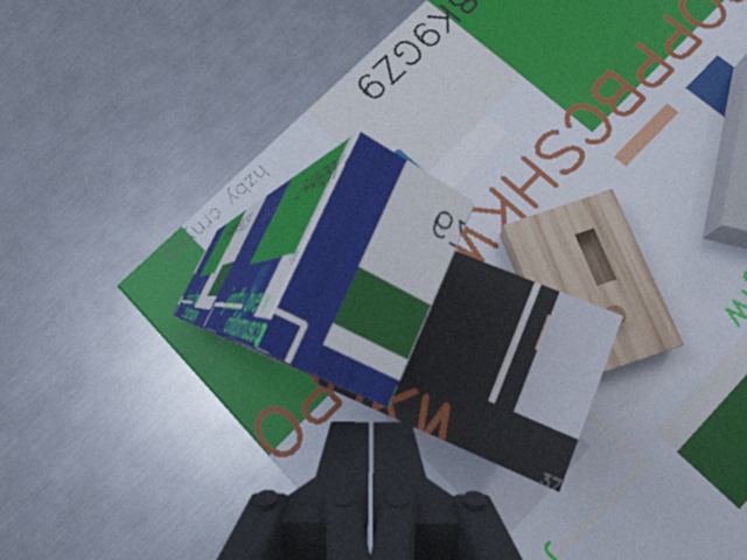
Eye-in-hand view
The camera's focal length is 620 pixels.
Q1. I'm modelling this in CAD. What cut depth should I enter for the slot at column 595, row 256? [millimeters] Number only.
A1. 14

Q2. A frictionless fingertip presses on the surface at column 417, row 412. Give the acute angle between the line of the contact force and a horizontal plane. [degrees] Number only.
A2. 90

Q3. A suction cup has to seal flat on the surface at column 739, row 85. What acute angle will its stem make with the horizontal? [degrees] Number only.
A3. 0

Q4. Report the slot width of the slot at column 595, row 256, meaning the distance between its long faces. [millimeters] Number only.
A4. 11

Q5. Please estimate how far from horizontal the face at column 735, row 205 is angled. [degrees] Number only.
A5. 0

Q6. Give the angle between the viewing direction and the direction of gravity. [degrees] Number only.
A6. 15

